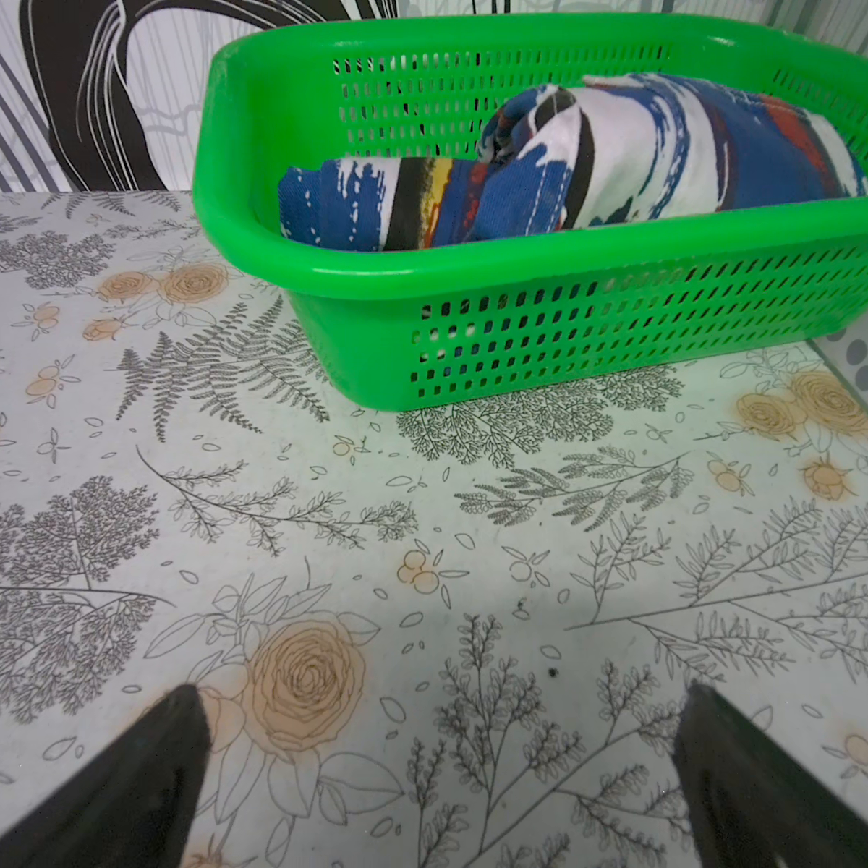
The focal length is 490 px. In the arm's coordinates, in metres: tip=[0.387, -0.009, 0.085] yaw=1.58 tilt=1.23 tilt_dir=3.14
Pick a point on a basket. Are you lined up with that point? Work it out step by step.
Basket: pixel (432, 276)
Going straight down, the gripper lands at: (437, 789)
Error right in the image ≈ -0.005 m
Error up in the image ≈ 0.104 m
Image right, in the arm's axes = (cos(yaw), sin(yaw)) = (cos(1.58), sin(1.58)) = (-0.009, 1.000)
Image up, in the arm's axes = (-sin(yaw), cos(yaw)) = (-1.000, -0.009)
Move = error right × image right + error up × image up = -0.005 × (-0.009, 1.000) + 0.104 × (-1.000, -0.009) = (-0.104, -0.006) m
Target = tip + move = (0.387, -0.009) + (-0.104, -0.006) = (0.283, -0.015) m
Length of the move = √((-0.104)² + (-0.006)²) = 0.104 m
Lined up (within 0.02 m)? 0.104 ≥ 0.02, so no
